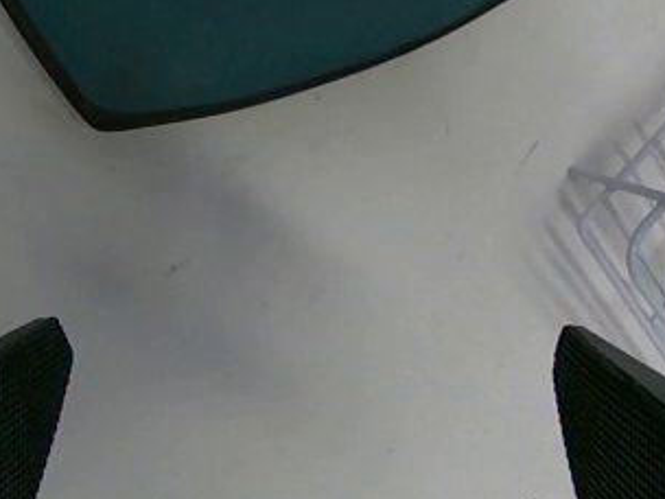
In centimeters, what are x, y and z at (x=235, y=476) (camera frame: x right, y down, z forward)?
(-3.4, 8.0, 30.4)

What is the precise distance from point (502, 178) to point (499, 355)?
0.073 m

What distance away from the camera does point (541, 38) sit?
293 millimetres

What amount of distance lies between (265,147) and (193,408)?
9.1 cm

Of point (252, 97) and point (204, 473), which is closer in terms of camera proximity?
point (252, 97)

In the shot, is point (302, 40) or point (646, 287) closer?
point (302, 40)

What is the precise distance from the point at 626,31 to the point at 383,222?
0.375 feet

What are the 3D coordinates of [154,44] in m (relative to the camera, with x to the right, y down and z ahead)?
(-0.046, -0.053, 0.222)

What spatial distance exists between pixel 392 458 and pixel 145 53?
186 mm

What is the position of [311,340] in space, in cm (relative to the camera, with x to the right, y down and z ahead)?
(-0.7, 3.1, 29.7)

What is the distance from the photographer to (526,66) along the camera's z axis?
29.5cm

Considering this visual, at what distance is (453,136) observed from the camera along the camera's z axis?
29.2cm

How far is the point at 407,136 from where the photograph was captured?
0.285 meters

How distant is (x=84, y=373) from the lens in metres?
0.267

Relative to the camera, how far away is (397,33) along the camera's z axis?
24.9cm

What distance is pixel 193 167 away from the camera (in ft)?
0.847

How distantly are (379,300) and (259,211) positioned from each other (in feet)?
0.193

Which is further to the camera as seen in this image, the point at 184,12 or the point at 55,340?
the point at 184,12

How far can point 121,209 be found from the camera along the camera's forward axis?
25.3 cm

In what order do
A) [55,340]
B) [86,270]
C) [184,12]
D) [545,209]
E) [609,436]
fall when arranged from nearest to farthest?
[609,436], [55,340], [184,12], [86,270], [545,209]

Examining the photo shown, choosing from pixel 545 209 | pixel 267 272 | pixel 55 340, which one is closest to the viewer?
pixel 55 340

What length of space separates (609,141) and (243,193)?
0.145 meters

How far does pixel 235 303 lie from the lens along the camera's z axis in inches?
11.01
